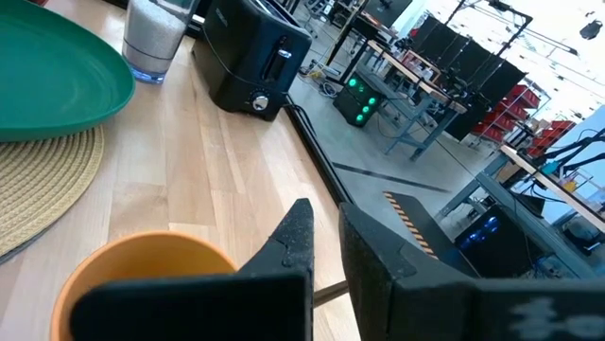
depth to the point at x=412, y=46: 3.42 m.
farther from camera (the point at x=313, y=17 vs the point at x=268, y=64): The point at x=313, y=17.
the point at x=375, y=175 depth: 2.74 m.
